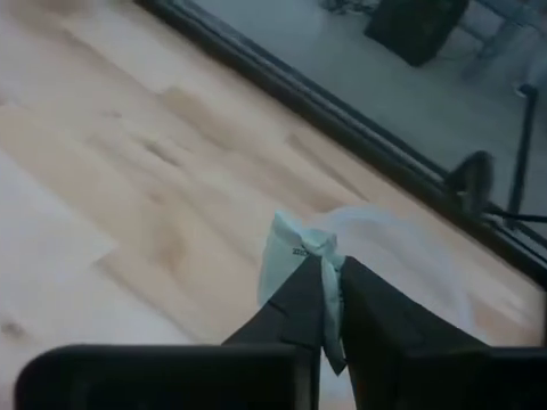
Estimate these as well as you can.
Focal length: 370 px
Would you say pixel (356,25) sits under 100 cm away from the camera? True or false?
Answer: false
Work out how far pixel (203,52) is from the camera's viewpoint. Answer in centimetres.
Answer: 41.5
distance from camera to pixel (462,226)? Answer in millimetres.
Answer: 371
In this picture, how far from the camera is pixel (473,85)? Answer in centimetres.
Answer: 267.4
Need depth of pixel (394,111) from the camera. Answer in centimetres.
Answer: 217.6
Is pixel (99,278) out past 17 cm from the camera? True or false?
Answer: true
